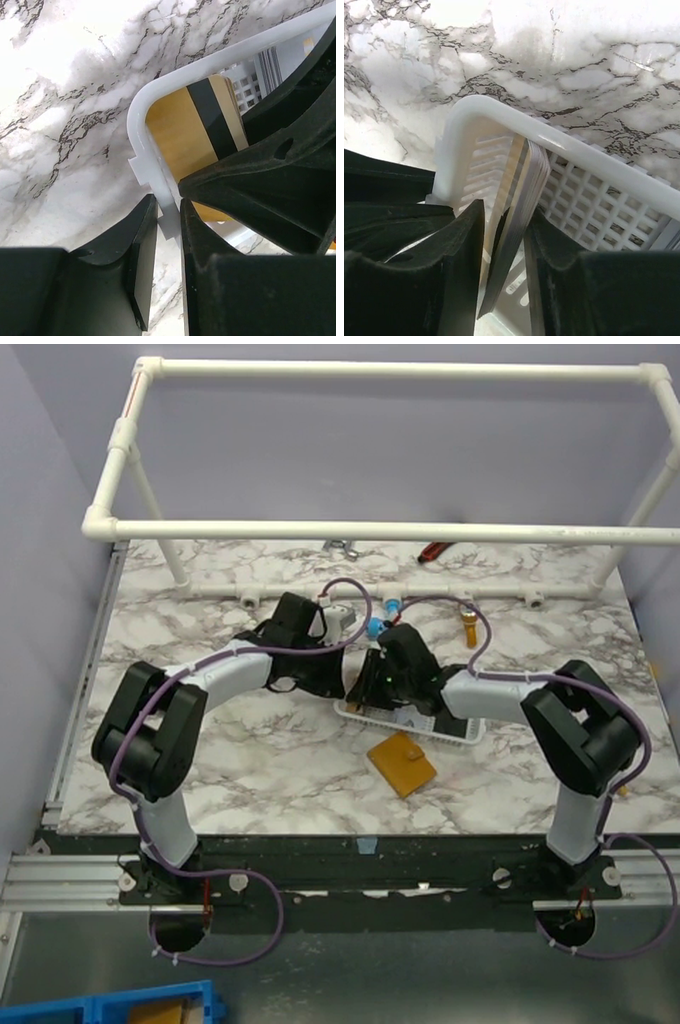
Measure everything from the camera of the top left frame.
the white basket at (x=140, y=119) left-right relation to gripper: left
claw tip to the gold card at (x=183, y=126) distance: 0.04 metres
